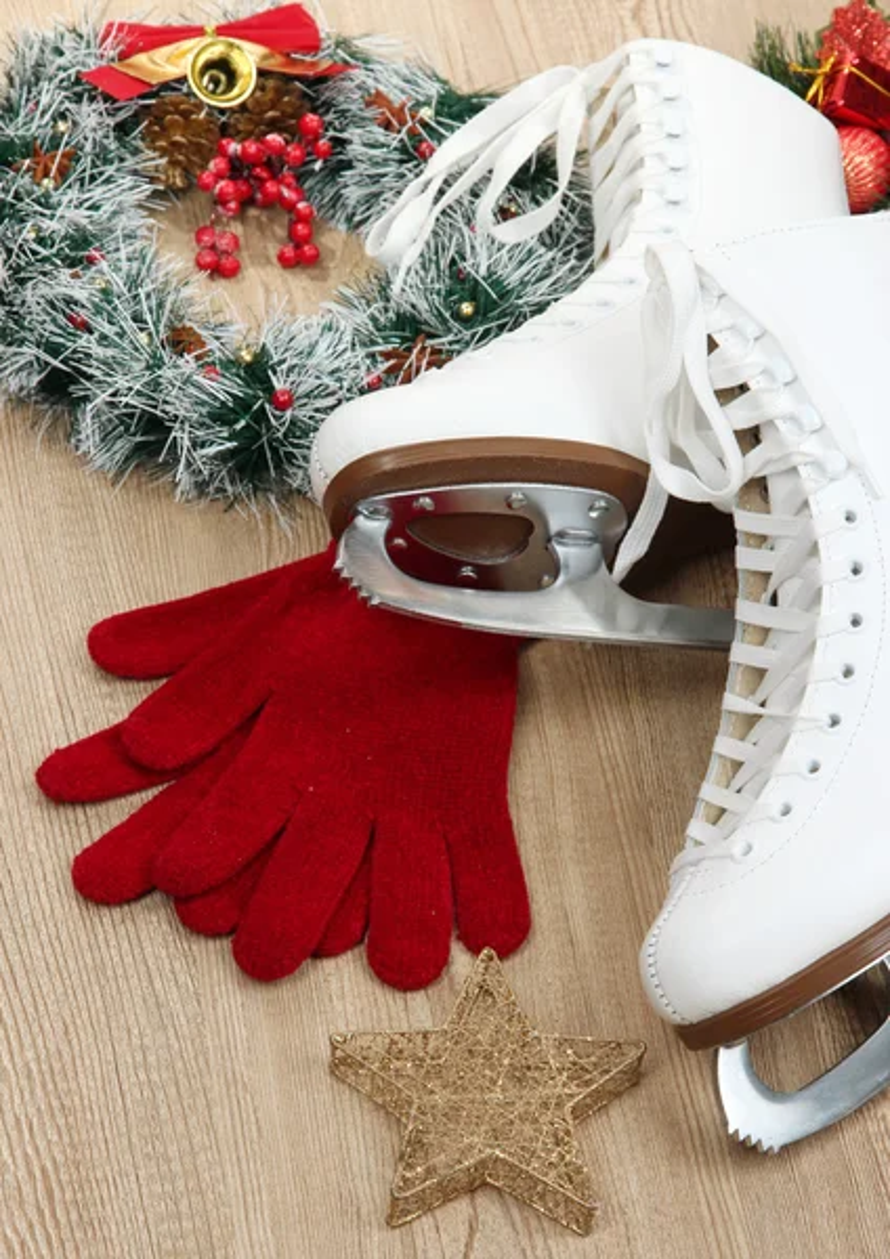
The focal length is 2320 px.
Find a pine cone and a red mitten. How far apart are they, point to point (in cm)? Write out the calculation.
Pine cone: pixel (181, 137), depth ≈ 96.5 cm
Red mitten: pixel (309, 775), depth ≈ 88.7 cm
Gap across the image ≈ 26.7 cm
Depth gap = 96.5 − 88.7 = 7.8 cm
Distance = √(gap across the image² + depth gap²) = √(26.7² + 7.8²) = 27.8 cm
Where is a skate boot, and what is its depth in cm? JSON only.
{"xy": [569, 376], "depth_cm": 84.5}
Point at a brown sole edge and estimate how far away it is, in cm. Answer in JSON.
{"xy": [532, 471], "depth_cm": 82.3}
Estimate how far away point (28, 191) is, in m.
0.933
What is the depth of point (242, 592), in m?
0.920
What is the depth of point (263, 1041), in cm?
85.3
